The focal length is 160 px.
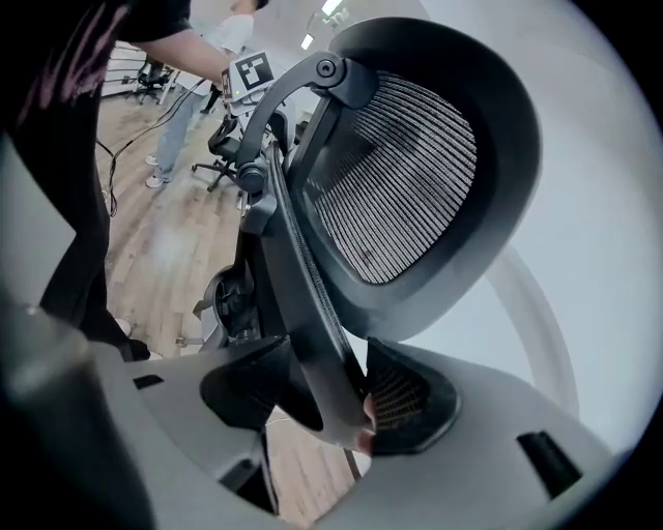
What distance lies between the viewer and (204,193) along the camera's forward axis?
1.256 metres
